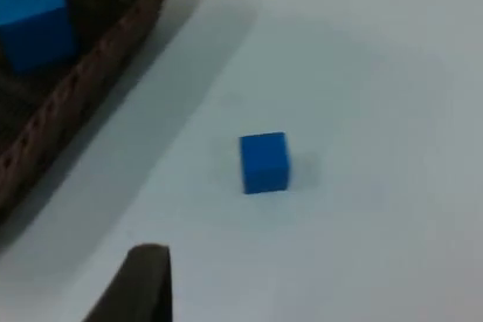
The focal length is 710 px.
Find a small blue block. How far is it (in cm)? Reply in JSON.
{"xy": [264, 161], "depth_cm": 44.0}
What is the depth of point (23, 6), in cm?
49.7
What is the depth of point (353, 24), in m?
0.552
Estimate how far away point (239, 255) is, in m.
0.429
